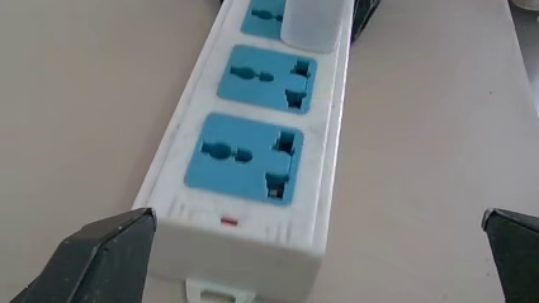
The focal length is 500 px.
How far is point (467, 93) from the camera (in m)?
0.249
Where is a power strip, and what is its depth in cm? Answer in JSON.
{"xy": [239, 180], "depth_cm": 14.8}
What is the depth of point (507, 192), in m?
0.209
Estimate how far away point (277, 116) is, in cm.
16.8
